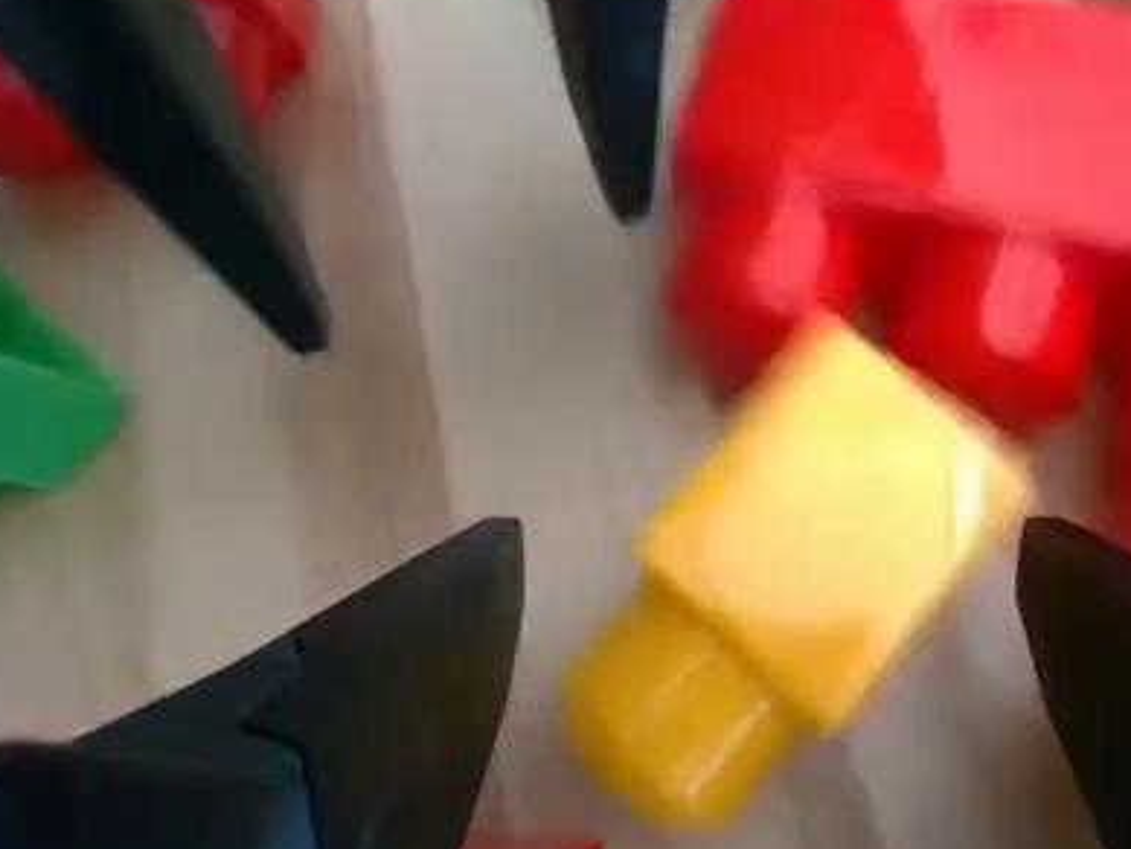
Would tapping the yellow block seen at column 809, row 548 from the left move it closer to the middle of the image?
no
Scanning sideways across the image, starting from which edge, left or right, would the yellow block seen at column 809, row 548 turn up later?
left
